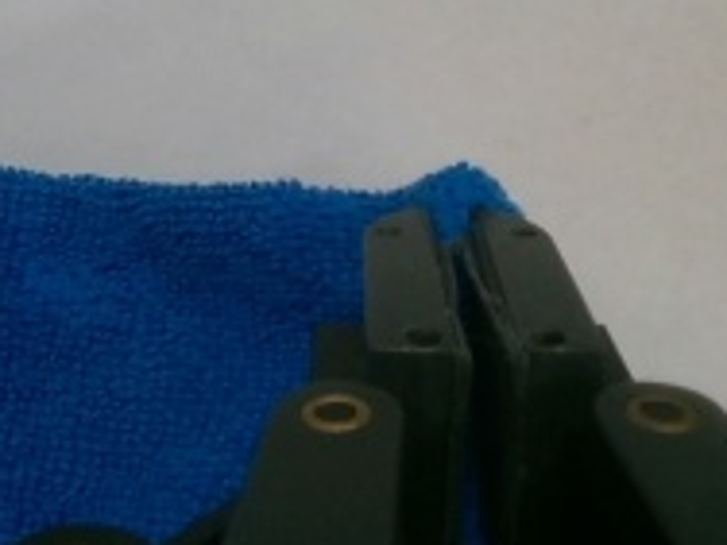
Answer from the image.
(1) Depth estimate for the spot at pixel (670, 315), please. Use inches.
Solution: 6.4
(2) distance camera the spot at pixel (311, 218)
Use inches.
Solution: 4.8
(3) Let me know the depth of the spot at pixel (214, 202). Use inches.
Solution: 4.9
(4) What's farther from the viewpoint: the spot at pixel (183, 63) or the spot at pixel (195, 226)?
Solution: spot at pixel (183, 63)
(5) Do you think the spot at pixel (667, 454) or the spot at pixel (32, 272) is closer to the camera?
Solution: spot at pixel (667, 454)
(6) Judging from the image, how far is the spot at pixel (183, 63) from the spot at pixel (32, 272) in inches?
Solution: 2.7
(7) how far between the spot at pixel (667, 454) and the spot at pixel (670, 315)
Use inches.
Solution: 4.1
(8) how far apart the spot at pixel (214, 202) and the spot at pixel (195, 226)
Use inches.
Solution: 0.2
